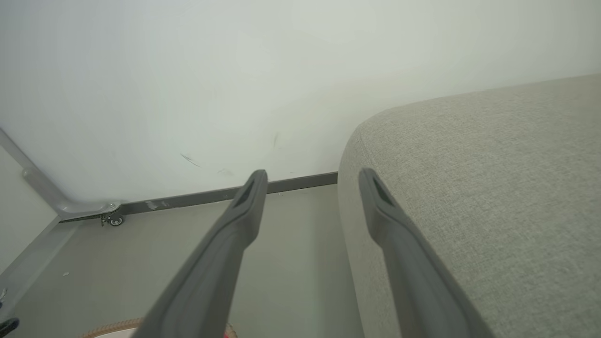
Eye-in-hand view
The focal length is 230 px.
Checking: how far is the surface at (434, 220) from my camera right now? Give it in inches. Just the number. 7.9
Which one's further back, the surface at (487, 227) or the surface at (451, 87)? surface at (451, 87)
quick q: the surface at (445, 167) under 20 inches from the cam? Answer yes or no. yes
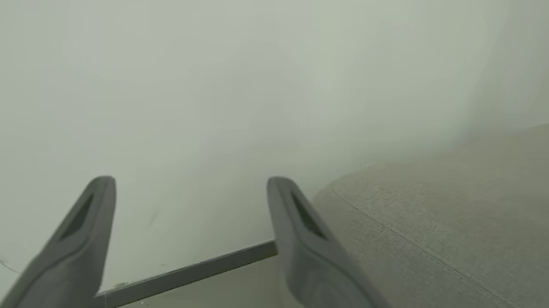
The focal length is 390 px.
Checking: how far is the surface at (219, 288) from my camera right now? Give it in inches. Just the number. 33.0
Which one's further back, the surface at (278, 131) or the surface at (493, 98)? surface at (493, 98)
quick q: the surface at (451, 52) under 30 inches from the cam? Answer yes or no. no
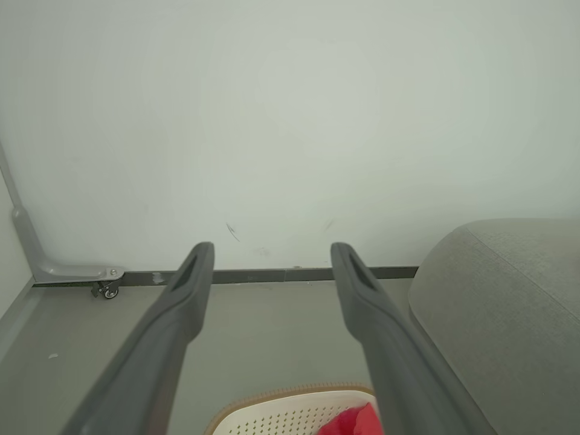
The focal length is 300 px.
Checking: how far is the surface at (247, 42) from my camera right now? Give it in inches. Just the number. 23.5
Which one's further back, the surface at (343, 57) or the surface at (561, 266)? surface at (343, 57)
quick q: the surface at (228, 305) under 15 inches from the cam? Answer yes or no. no
